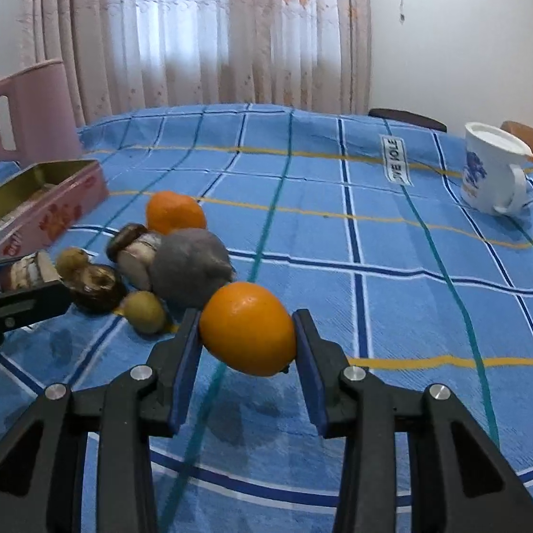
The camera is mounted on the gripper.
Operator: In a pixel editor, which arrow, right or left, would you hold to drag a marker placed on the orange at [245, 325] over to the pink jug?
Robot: left
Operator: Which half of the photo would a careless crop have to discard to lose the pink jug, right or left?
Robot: left
